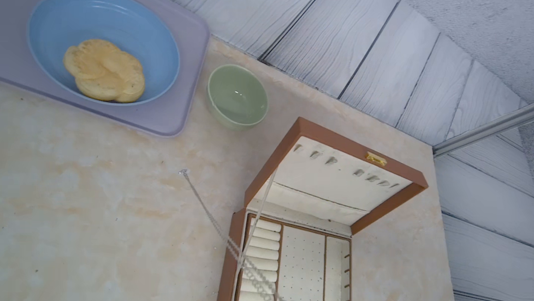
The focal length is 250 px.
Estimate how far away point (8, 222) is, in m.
0.30
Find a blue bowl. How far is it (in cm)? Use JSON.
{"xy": [105, 12], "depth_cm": 41.5}
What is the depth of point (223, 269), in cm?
39.9
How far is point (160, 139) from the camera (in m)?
0.41
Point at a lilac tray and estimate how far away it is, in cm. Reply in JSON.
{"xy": [163, 120], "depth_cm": 42.3}
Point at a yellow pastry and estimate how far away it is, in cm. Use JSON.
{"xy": [104, 70], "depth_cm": 36.7}
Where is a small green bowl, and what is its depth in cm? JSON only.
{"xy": [237, 97], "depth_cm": 48.9}
